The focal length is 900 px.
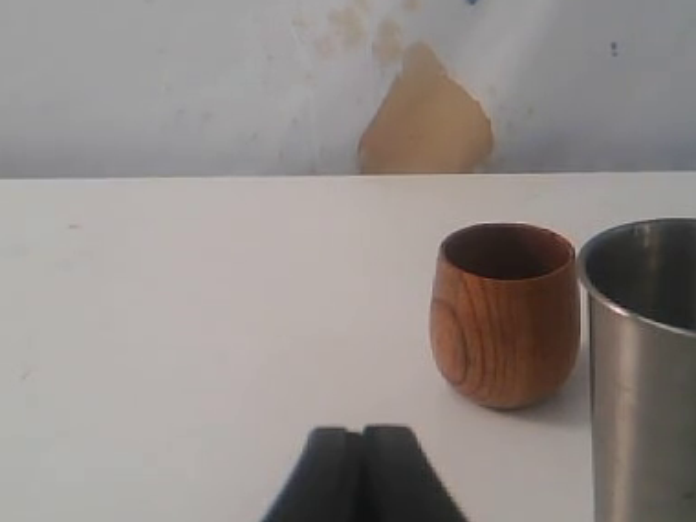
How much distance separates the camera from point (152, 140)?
2.456ft

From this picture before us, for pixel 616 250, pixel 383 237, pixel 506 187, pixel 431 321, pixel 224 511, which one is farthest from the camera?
pixel 506 187

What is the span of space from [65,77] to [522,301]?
474 mm

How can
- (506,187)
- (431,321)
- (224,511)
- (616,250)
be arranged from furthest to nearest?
(506,187) → (431,321) → (224,511) → (616,250)

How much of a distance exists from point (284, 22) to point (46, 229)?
0.239 meters

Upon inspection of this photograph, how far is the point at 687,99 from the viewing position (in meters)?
0.716

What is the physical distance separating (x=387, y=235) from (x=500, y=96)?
0.569ft

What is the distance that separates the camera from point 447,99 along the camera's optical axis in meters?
0.722

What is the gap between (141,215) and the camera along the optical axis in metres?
0.670

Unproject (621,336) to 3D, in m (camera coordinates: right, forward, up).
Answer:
(0.091, 0.303, -0.025)

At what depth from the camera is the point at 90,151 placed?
0.756 metres

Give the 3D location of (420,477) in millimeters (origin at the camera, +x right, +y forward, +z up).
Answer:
(8, 100, -24)

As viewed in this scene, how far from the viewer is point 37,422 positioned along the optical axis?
450mm

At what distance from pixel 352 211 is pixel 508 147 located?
15.7 centimetres

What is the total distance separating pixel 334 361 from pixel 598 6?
37.1cm

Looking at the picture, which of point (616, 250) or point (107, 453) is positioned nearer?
point (616, 250)

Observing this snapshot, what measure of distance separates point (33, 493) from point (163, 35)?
41.2 centimetres

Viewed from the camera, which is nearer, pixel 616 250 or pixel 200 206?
pixel 616 250

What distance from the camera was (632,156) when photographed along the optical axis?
2.430ft

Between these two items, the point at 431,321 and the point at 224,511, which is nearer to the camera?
the point at 224,511

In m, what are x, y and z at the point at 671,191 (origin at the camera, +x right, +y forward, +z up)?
(0.243, 0.680, 0.052)

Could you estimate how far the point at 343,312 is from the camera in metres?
0.537

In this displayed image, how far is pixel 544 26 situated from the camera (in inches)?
27.25
